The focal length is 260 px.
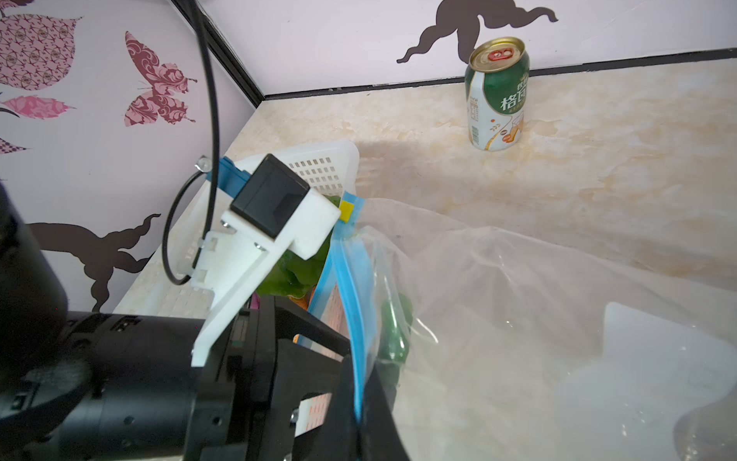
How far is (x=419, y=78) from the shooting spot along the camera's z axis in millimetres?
518

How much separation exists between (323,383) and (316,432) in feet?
0.121

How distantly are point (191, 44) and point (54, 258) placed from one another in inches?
20.38

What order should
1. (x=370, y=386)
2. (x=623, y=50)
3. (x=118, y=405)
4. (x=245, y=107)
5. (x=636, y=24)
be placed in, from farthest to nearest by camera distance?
(x=245, y=107) > (x=623, y=50) > (x=636, y=24) > (x=118, y=405) > (x=370, y=386)

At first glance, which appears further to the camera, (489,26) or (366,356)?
(489,26)

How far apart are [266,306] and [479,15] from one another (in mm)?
496

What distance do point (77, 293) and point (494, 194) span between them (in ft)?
2.623

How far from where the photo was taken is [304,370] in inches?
4.68

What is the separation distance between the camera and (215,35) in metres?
0.609

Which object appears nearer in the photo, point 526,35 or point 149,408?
point 149,408

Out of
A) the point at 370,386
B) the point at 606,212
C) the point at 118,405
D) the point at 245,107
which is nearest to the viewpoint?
the point at 370,386

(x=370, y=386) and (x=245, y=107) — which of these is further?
(x=245, y=107)

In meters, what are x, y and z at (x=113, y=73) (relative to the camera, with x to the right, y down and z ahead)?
(-0.519, -0.298, 0.494)

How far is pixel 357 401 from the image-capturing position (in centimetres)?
7.2

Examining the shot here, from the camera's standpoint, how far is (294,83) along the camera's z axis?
0.657 m

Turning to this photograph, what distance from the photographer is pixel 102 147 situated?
50.3 centimetres

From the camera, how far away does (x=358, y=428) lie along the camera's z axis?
0.067 meters

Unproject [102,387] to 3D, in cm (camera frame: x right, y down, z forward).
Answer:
(-10.7, 5.9, 10.3)

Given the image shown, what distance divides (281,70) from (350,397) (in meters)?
0.737

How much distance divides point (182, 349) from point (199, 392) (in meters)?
0.037

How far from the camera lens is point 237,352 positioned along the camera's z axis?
0.377ft

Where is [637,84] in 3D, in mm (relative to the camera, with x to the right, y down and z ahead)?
(334, -171, 333)

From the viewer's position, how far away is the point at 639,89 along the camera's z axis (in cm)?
32.8
